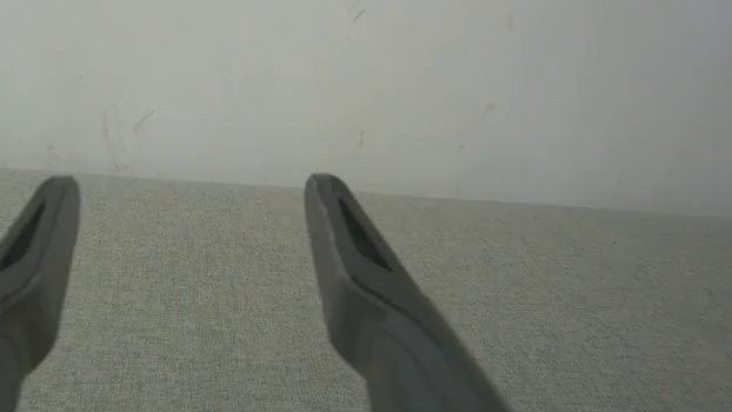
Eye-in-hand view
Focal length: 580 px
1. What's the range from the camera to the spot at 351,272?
8.7 centimeters
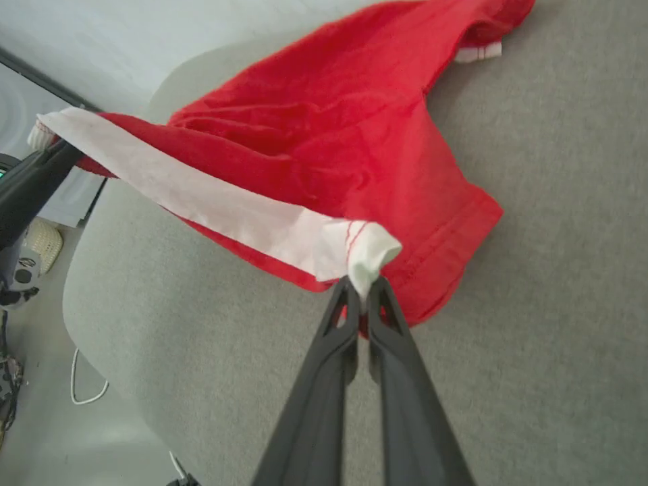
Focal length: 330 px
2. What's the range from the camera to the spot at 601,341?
13.9 centimeters
